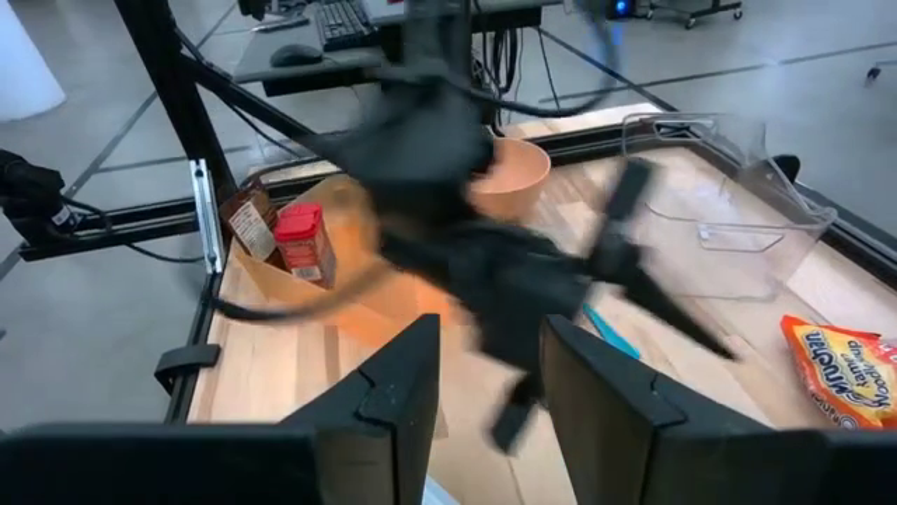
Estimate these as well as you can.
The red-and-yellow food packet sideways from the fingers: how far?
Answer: right by 314 mm
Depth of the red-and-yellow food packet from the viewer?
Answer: 369 mm
